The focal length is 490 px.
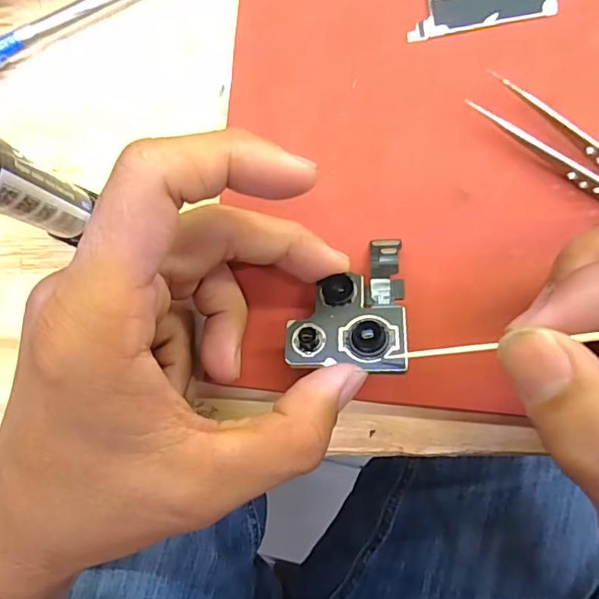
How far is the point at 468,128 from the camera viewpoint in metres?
0.186

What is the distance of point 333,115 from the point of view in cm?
18.5

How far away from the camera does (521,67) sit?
18.6cm

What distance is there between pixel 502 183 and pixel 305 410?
113mm

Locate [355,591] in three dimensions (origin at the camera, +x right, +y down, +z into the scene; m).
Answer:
(0.043, 0.230, 0.386)

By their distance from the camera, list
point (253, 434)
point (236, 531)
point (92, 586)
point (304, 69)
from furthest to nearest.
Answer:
point (236, 531), point (92, 586), point (304, 69), point (253, 434)

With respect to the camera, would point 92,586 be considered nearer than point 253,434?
No

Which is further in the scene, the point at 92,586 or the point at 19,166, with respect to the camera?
the point at 92,586

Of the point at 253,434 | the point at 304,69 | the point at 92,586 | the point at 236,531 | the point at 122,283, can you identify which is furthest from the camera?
the point at 236,531

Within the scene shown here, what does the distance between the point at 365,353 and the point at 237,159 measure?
75 mm

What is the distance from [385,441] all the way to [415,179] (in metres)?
0.099

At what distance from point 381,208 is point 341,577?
0.334 meters

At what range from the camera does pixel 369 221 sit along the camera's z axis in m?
0.187

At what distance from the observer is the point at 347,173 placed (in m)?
0.186

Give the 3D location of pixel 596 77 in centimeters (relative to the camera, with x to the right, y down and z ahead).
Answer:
(10.4, -7.8, 19.1)

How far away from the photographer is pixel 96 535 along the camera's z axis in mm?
126

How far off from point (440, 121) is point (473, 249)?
1.87 inches

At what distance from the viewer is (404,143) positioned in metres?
0.186

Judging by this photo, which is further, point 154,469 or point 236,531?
point 236,531

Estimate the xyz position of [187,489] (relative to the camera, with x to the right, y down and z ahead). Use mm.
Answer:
(-30, 50, 126)

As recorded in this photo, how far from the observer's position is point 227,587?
345 mm

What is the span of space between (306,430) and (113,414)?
5.2 cm

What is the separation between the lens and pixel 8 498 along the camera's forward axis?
5.02 inches
